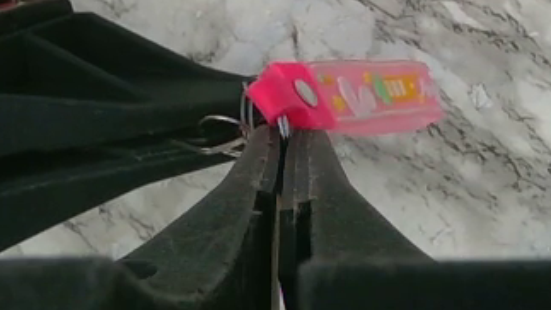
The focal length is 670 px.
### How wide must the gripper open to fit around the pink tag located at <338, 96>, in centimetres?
I'd put it at 1.7 centimetres.

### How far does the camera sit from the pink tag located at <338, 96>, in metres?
It's about 0.158 metres away.

